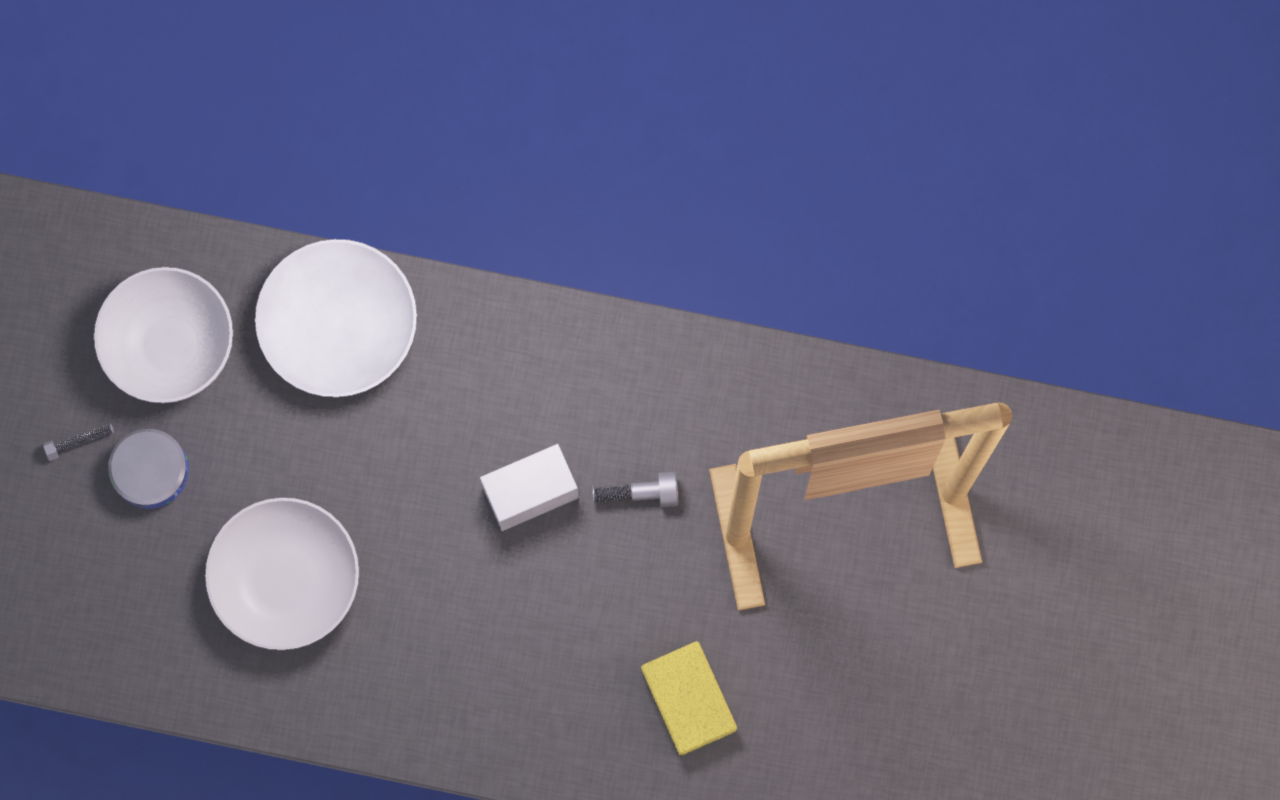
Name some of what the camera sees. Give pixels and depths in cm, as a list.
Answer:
- sponge (689, 698): 345.5 cm
- can (148, 468): 349.6 cm

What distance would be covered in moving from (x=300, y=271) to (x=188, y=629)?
1.366 feet

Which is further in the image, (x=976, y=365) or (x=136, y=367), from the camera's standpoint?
(x=976, y=365)

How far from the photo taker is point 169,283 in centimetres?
354.2

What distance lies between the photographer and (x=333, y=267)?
3.556 m

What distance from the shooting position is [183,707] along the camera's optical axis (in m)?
3.479

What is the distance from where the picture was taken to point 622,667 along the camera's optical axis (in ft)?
11.443

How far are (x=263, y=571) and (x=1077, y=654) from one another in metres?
0.901

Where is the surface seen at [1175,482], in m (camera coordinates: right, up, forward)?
(0.595, -0.092, 3.527)

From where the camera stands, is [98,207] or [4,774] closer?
[98,207]

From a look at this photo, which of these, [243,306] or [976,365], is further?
[976,365]

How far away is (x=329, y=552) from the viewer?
137.90 inches

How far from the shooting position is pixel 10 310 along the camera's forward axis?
3566 millimetres

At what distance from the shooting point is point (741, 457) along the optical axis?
3.055 m

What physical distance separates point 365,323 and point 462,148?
808 millimetres

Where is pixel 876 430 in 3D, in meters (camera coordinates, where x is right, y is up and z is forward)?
(0.227, -0.029, 3.045)

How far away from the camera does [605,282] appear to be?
14.061 ft

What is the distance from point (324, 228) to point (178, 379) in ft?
2.590
